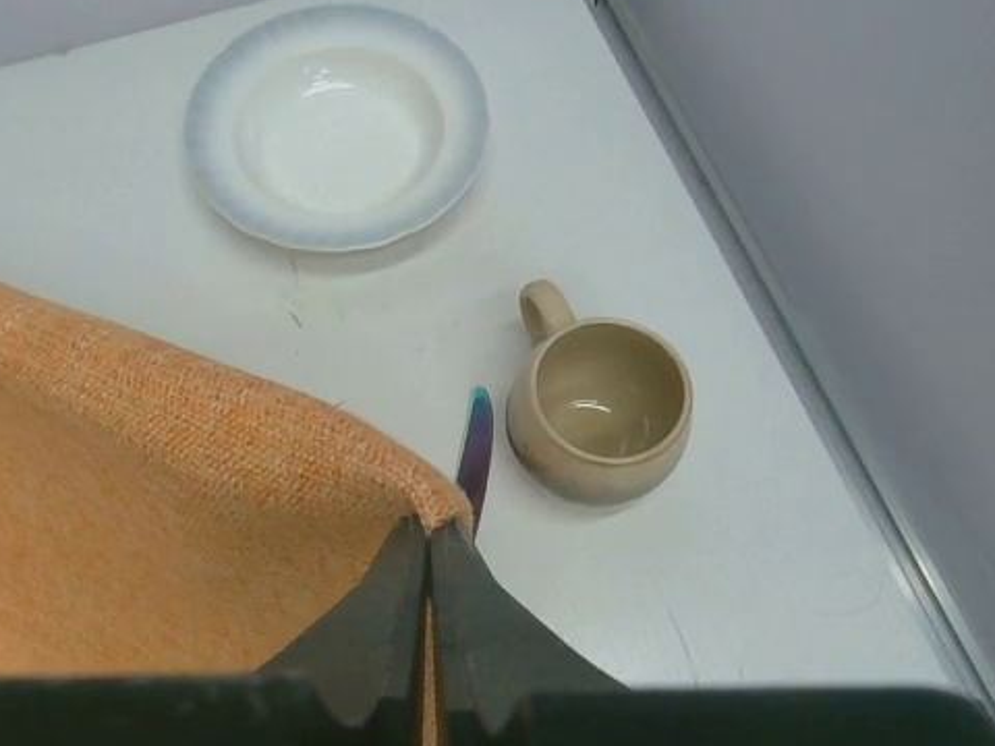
**I'd like to know the width of the pale round plate.
[A] 400 millimetres
[B] 203 millimetres
[C] 104 millimetres**
B

**Which one is more distant from the lens: the small tan cup or the pale round plate?
[A] the small tan cup
[B] the pale round plate**
B

**Ignore everything else; how wide is the small tan cup?
[A] 93 millimetres
[B] 66 millimetres**
A

**Please give distance of the pale round plate at [336, 125] from the small tan cup at [600, 409].
[A] 450 millimetres
[B] 282 millimetres
[C] 177 millimetres
[D] 111 millimetres**
B

